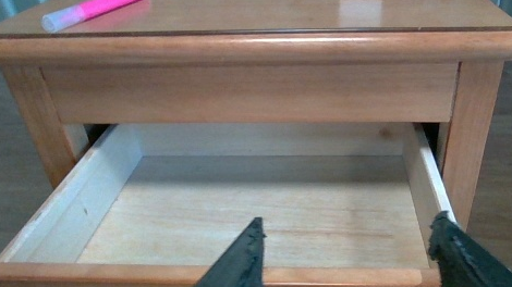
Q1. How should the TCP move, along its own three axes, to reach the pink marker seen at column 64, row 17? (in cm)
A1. Move 22.4 cm to the left, 3.4 cm down and 30.3 cm forward.

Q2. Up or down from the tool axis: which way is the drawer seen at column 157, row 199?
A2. To aim directly at the drawer seen at column 157, row 199, the end effector must shift, in its own frame, down.

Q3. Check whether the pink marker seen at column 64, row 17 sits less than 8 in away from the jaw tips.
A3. no

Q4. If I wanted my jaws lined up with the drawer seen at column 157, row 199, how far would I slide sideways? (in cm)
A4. Approximately 17.8 cm to the left.

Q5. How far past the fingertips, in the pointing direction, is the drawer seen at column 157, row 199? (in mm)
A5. 308 mm ahead.

